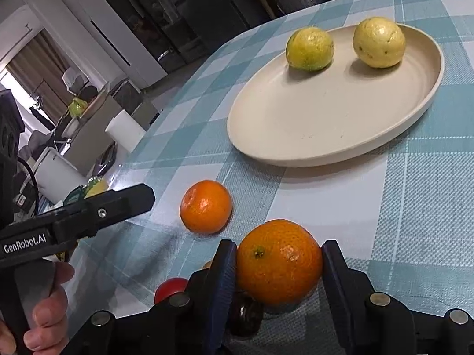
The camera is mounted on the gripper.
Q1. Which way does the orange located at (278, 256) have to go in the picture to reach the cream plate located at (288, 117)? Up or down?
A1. Up

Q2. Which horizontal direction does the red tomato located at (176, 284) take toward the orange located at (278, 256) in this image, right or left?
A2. Right

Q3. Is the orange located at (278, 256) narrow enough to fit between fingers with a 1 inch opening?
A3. No

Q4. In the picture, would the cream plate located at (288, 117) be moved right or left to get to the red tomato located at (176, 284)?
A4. Left

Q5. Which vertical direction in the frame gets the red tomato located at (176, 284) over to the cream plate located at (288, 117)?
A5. Up

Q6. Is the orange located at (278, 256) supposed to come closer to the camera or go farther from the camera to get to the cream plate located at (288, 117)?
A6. Farther

